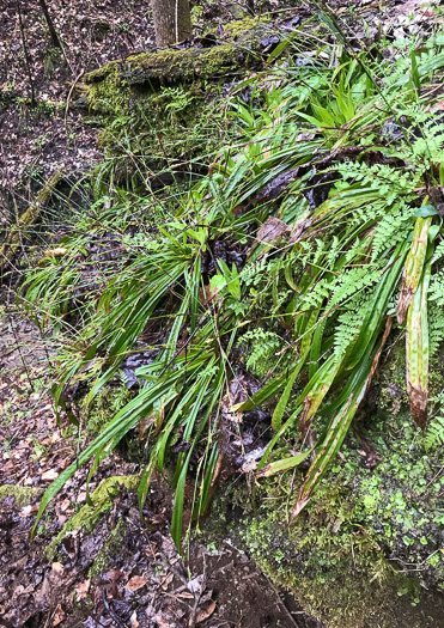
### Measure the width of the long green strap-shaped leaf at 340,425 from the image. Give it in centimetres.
2.5 centimetres

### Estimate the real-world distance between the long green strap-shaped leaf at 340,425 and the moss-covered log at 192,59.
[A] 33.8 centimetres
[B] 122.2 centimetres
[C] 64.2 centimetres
B

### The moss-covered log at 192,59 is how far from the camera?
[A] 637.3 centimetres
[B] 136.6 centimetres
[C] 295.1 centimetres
B

